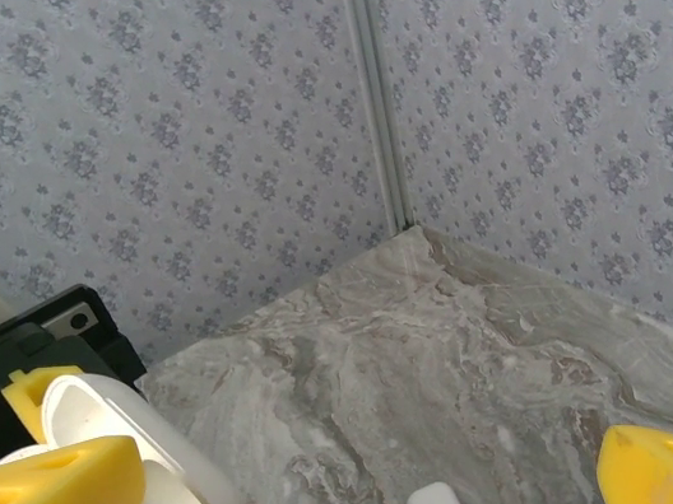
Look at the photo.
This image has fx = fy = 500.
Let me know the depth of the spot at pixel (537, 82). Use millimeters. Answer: The depth is 602 mm.
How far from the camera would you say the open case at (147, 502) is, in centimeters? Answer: That's 10.0 cm.
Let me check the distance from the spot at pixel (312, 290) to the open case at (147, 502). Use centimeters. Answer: Close to 70.6 cm.
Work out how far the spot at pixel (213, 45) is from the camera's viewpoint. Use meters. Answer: The camera is 0.711 m from the spot at pixel (213, 45).
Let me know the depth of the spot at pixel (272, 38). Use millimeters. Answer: Looks like 751 mm.
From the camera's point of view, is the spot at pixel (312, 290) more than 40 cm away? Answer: yes
